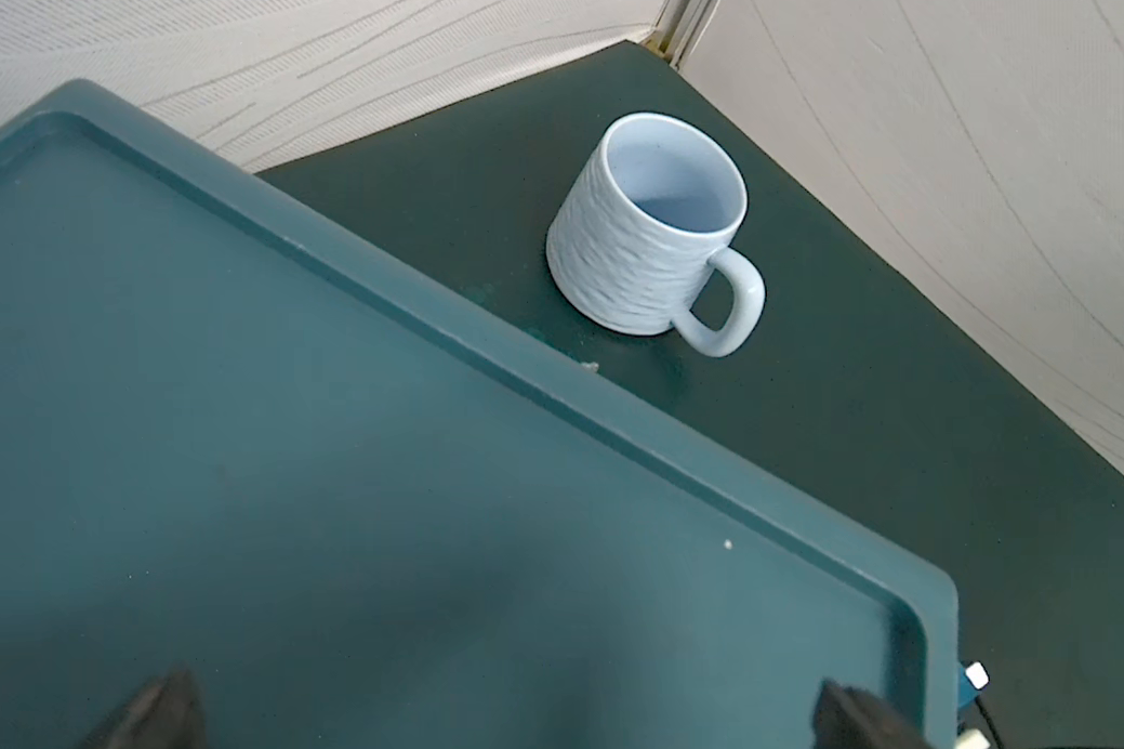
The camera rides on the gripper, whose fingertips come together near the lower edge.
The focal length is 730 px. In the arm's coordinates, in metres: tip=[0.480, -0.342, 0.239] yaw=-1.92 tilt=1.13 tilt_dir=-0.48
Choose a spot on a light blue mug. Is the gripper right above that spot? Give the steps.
Light blue mug: at (656, 239)
Where the gripper would land: (489, 745)
Gap right in the image ≈ 0.121 m
Gap up in the image ≈ 0.242 m
Image right, in the arm's axes = (cos(yaw), sin(yaw)) = (cos(-1.92), sin(-1.92)) = (-0.342, -0.940)
Image up, in the arm's axes = (-sin(yaw), cos(yaw)) = (0.940, -0.342)
Move = gap right · image right + gap up · image up = 0.121 · (-0.342, -0.940) + 0.242 · (0.940, -0.342) = (0.186, -0.197) m
Target = tip + move = (0.480, -0.342) + (0.186, -0.197) = (0.666, -0.539) m
Length of the move = √(0.186² + (-0.197)²) = 0.271 m
Lined up (within 0.02 m)? 0.271 ≥ 0.02, so no
